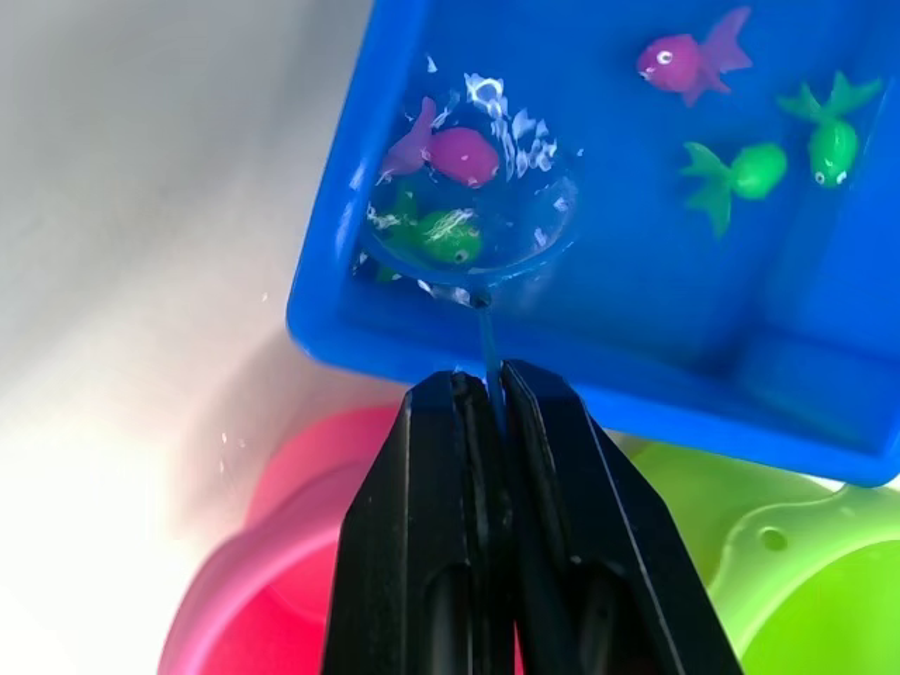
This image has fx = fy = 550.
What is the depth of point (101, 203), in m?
0.17
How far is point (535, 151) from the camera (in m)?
0.18
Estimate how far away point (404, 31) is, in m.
0.11
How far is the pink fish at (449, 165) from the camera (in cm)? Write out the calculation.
Physical size: about 2.8 cm
Edges: (404, 135), (480, 186)
Size in the image = sqrt((480 - 404)^2 + (186 - 135)^2) = 92 px
Distance = focal length * physical size / size in the image = 550 * 2.8 / 92 = 16.7 cm
